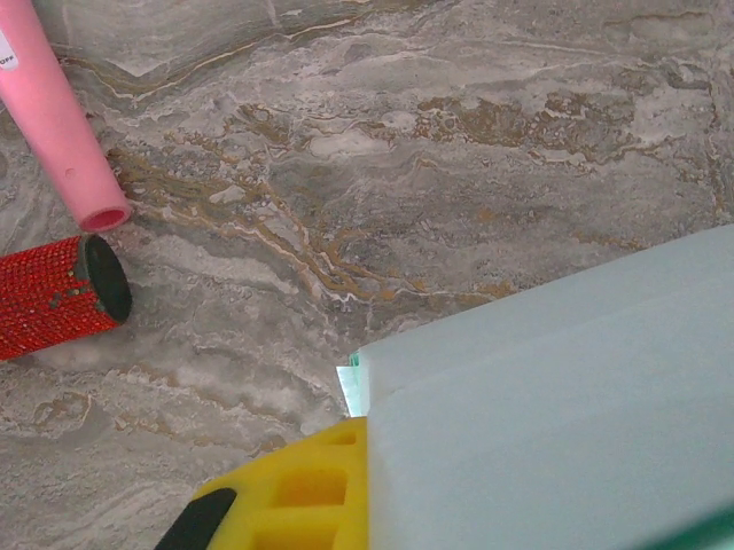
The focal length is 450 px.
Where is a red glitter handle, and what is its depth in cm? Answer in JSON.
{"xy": [52, 300], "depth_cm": 15.9}
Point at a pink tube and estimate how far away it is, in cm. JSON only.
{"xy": [63, 126], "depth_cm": 19.2}
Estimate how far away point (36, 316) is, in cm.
15.9
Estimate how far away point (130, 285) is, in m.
0.198
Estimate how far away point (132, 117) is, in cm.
22.2
